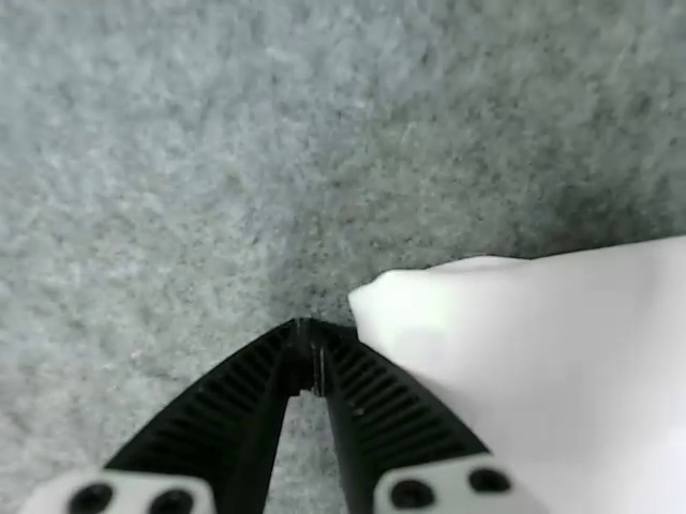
the white shirt near (516, 354) observed depth:
116 millimeters
3D dist the spot at (655, 394) to the white shirt near (516, 354):
37 millimeters
the spot at (583, 265) distance from viewpoint:
110 millimeters
Distance (the spot at (440, 154), the spot at (504, 354)):
50 millimeters
closer one (the spot at (276, 129), the spot at (655, 394)):
The spot at (276, 129)
the spot at (504, 354) depth from viewpoint:
116 millimeters
